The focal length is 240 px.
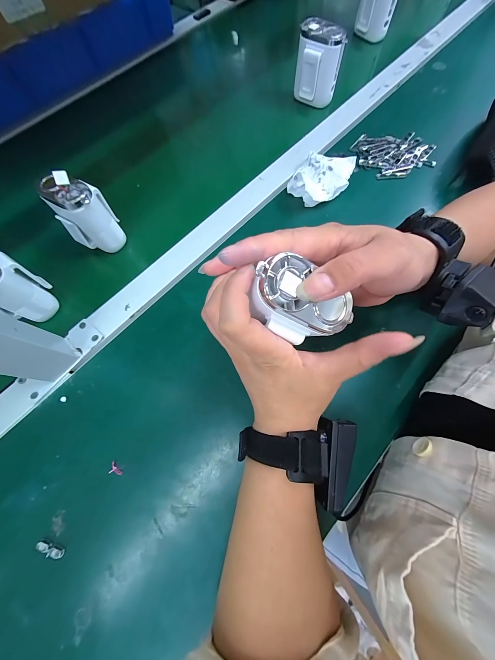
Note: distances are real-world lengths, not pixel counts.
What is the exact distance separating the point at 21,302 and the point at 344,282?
0.327m

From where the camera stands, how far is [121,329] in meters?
0.285

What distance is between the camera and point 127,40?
46.1 cm

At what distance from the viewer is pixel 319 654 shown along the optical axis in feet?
0.462

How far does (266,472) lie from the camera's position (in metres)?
0.174

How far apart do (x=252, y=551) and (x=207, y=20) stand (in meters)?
0.931

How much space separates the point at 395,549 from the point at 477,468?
7.2 cm

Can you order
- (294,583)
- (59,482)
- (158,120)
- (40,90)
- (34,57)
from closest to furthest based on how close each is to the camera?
1. (294,583)
2. (59,482)
3. (34,57)
4. (40,90)
5. (158,120)

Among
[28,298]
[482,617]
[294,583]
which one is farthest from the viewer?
[28,298]

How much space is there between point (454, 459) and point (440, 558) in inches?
2.32

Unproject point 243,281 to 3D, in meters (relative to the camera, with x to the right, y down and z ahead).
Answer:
(-0.002, -0.028, 0.140)

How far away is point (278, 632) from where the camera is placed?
0.146 m

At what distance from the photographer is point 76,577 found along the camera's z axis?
0.686 feet

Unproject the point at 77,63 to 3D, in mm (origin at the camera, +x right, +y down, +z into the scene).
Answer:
(-312, -490, 439)

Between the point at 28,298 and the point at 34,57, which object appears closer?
the point at 28,298

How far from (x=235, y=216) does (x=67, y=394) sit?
0.305 m

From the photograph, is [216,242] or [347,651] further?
[216,242]

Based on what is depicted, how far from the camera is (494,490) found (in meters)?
0.141

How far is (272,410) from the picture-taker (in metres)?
0.174

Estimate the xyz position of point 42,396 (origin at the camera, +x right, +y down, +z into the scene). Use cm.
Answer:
(-22.4, 7.2, 26.1)

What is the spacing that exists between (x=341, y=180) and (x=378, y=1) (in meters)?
0.414

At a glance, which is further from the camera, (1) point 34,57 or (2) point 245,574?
(1) point 34,57

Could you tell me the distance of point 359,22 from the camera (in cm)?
46.9
